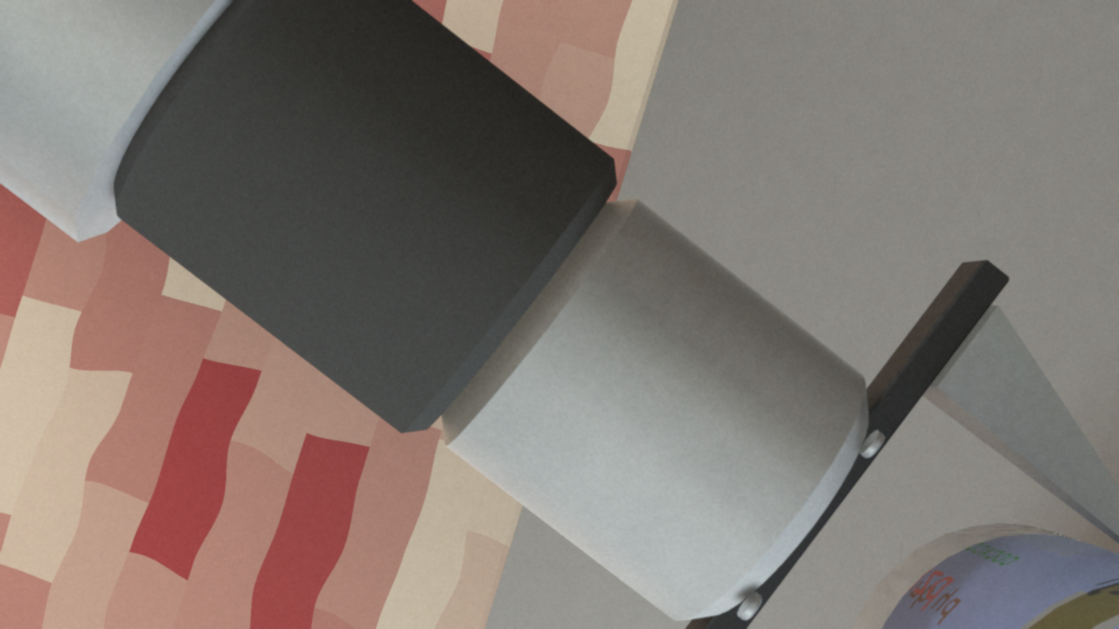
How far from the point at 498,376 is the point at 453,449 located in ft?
0.076

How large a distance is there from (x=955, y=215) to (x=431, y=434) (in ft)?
3.414

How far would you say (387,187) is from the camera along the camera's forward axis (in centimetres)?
27.2

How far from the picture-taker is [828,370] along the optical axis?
0.961 feet

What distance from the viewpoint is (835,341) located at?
158.1cm

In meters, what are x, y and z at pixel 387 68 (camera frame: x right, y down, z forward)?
(-0.028, -0.039, 0.277)

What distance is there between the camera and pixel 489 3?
65.7cm

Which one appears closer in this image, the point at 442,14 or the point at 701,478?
the point at 701,478

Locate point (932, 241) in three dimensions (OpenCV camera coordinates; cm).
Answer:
(34.3, -6.7, 158.8)

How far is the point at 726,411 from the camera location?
11.03 inches

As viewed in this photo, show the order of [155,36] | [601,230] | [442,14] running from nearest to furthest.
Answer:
[155,36] < [601,230] < [442,14]

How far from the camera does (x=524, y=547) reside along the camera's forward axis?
156.6 centimetres

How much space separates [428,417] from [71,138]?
0.073 metres

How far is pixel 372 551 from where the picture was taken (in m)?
0.641

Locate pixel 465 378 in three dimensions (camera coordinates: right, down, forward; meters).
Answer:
(-0.015, 0.010, 0.280)

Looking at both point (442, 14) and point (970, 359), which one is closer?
point (970, 359)

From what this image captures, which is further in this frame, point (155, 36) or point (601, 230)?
point (601, 230)

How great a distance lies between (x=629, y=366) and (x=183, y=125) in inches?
3.17

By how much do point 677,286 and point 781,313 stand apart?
0.026 m

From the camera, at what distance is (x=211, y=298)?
0.648 m

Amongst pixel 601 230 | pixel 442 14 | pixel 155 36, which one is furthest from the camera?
pixel 442 14

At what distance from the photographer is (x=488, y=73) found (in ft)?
0.951

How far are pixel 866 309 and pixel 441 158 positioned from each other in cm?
134.3
